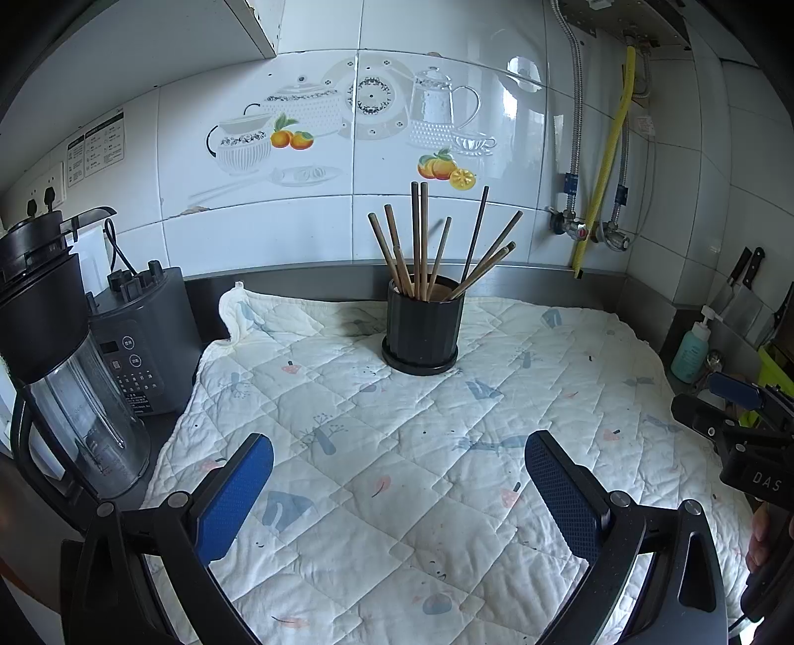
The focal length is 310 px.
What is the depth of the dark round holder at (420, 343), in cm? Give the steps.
Actual size: about 11.2 cm
Opposite edges: (386, 321), (458, 328)
Size in pixels = sqrt((458 - 386)^2 + (328 - 321)^2) = 72 px
Depth = focal length * actual size / size in pixels = 310 * 11.2 / 72 = 48.2 cm
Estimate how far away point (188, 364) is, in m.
0.404
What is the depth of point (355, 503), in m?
0.287
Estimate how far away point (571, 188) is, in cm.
50.2
